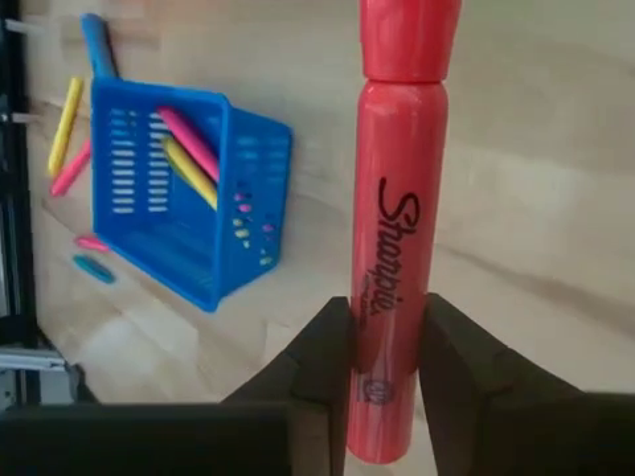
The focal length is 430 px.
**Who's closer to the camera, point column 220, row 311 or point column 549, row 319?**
point column 549, row 319

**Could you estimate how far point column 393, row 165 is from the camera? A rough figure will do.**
8 cm

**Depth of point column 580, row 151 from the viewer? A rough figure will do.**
16 cm

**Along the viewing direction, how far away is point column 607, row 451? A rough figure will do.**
4 cm

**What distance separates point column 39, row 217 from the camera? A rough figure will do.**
59 cm

